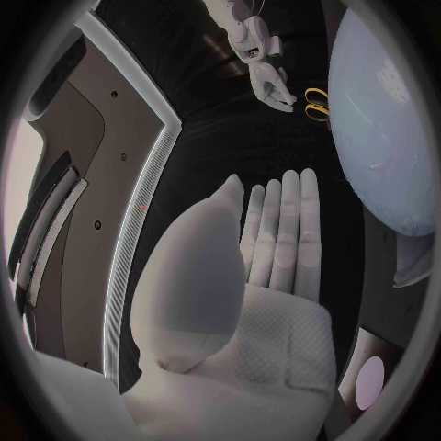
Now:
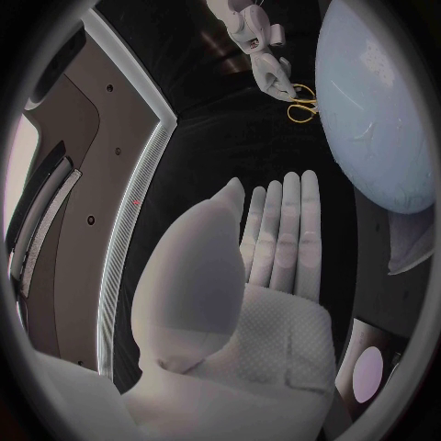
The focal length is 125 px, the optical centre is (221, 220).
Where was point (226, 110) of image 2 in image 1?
[231, 114]
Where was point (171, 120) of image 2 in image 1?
[175, 125]
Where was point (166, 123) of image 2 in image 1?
[171, 128]
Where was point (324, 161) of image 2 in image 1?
[330, 164]
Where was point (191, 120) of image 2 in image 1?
[196, 124]
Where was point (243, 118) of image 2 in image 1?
[248, 122]
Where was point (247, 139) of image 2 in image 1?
[252, 143]
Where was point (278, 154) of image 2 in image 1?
[284, 158]
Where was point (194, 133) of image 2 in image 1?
[199, 137]
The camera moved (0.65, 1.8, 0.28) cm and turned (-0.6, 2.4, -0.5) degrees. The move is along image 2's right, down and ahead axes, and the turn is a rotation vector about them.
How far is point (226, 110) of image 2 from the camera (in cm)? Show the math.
Same point in image 1: (231, 114)
Lens distortion: too large to triangulate
Depth by eye: about 103.7 cm
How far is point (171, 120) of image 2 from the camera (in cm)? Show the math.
Same point in image 1: (175, 125)
Lens distortion: too large to triangulate
Depth by eye: about 127.5 cm
